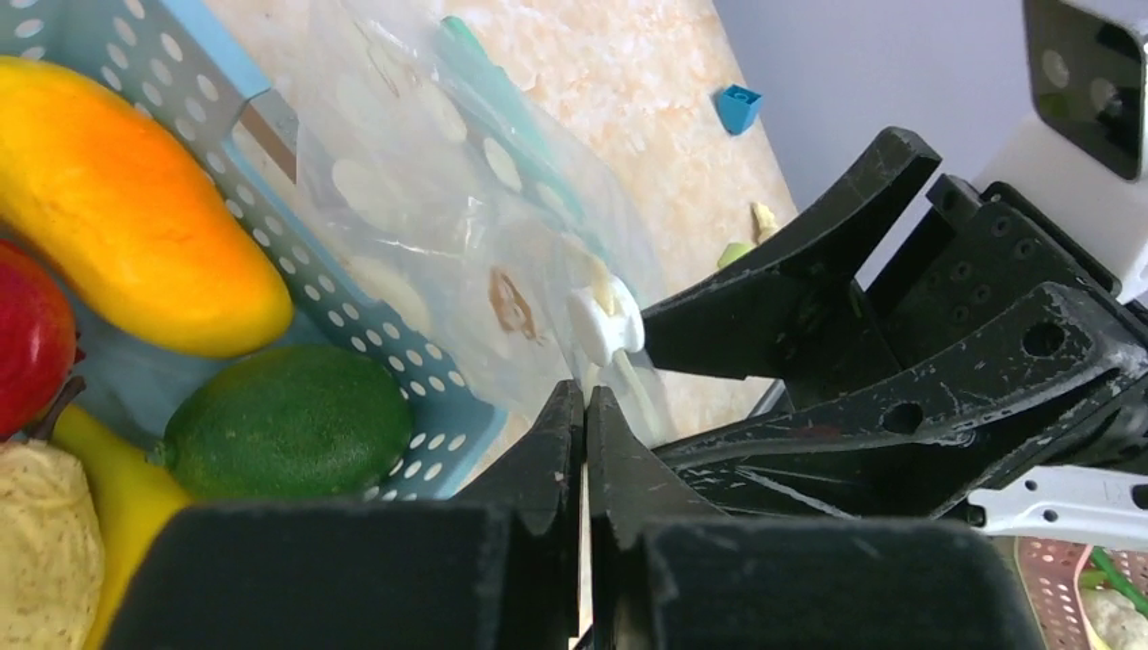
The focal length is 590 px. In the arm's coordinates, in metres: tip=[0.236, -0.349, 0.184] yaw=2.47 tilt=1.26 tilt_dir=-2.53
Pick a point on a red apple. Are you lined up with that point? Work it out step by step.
Red apple: at (27, 339)
Spot straight below the gripper: (399, 431)
Error right in the picture ~ -0.111 m
Error up in the picture ~ 0.017 m
Picture right, in the arm's axes = (cos(yaw), sin(yaw)) = (cos(2.47), sin(2.47)) = (-0.783, 0.622)
Picture up, in the arm's axes = (-sin(yaw), cos(yaw)) = (-0.622, -0.783)
Move = error right * picture right + error up * picture up = -0.111 * (-0.783, 0.622) + 0.017 * (-0.622, -0.783) = (0.076, -0.082) m
Goal = tip + move = (0.236, -0.349) + (0.076, -0.082) = (0.312, -0.431) m
Distance to move = sqrt(0.076**2 + (-0.082)**2) = 0.112 m
Lined up (within 0.02 m)? 0.112 >= 0.02, so no
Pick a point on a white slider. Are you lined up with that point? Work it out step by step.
White slider: at (603, 321)
Spot straight below the gripper: (399, 431)
Error right in the picture ~ -0.013 m, after correcting for the viewing angle (in raw pixels, the point is right of the landing spot)
Error up in the picture ~ 0.014 m
Picture right, in the arm's axes = (cos(yaw), sin(yaw)) = (cos(2.47), sin(2.47)) = (-0.783, 0.622)
Picture up, in the arm's axes = (-sin(yaw), cos(yaw)) = (-0.622, -0.783)
Move = error right * picture right + error up * picture up = -0.013 * (-0.783, 0.622) + 0.014 * (-0.622, -0.783) = (0.001, -0.019) m
Goal = tip + move = (0.236, -0.349) + (0.001, -0.019) = (0.237, -0.368) m
Distance to move = sqrt(0.001**2 + (-0.019)**2) = 0.019 m
Lined up (within 0.02 m)? 0.019 < 0.02, so yes
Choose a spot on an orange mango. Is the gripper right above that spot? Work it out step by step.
Orange mango: at (122, 230)
Spot straight below the gripper: (399, 431)
Error right in the picture ~ -0.097 m
Error up in the picture ~ 0.056 m
Picture right, in the arm's axes = (cos(yaw), sin(yaw)) = (cos(2.47), sin(2.47)) = (-0.783, 0.622)
Picture up, in the arm's axes = (-sin(yaw), cos(yaw)) = (-0.622, -0.783)
Move = error right * picture right + error up * picture up = -0.097 * (-0.783, 0.622) + 0.056 * (-0.622, -0.783) = (0.041, -0.104) m
Goal = tip + move = (0.236, -0.349) + (0.041, -0.104) = (0.277, -0.453) m
Distance to move = sqrt(0.041**2 + (-0.104)**2) = 0.112 m
Lined up (within 0.02 m)? 0.112 >= 0.02, so no
